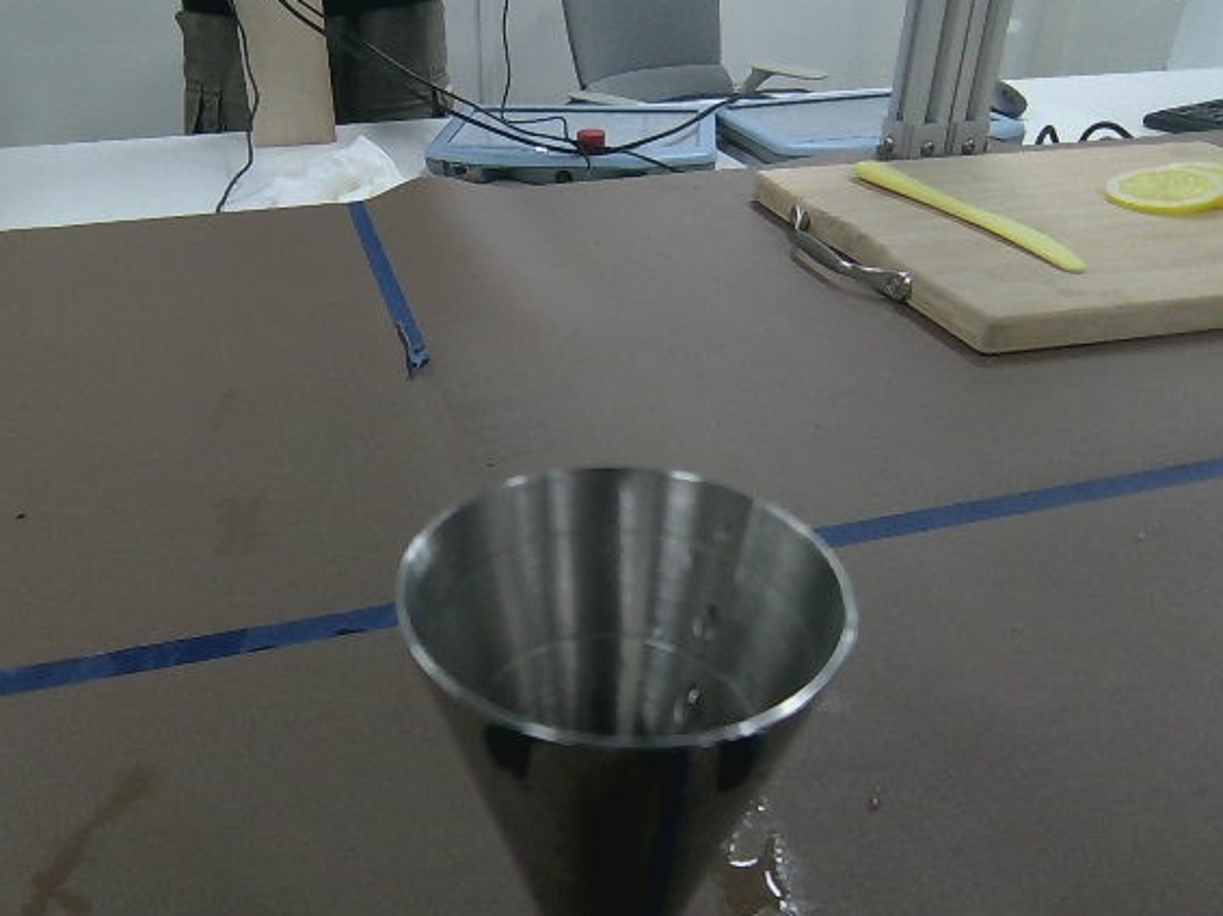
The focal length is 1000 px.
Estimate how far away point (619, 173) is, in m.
0.996
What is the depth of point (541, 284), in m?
0.505
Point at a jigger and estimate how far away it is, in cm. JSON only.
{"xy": [623, 631], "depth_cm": 14.0}
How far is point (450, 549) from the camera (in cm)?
12.4
